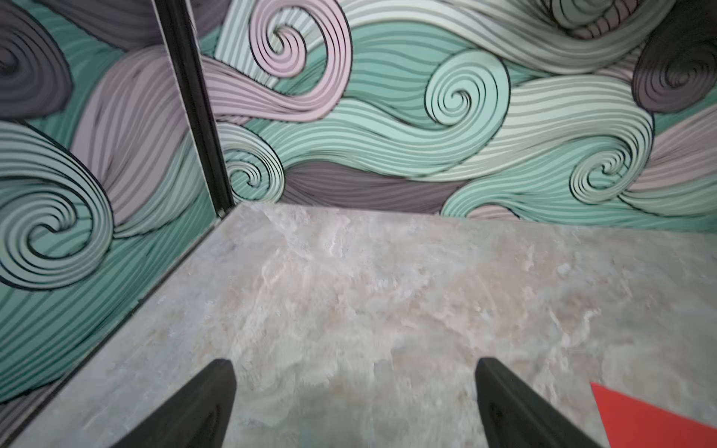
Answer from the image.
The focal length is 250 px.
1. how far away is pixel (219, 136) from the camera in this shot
It's 48.6 cm away.
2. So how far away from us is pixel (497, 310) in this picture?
Somewhere near 30.9 cm.
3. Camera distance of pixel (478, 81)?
I'd say 41.9 cm.
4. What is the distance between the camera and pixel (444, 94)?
I'd estimate 43.1 cm.
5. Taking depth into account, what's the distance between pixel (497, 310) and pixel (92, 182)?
48.1 cm or so.
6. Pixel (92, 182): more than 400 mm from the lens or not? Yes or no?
no
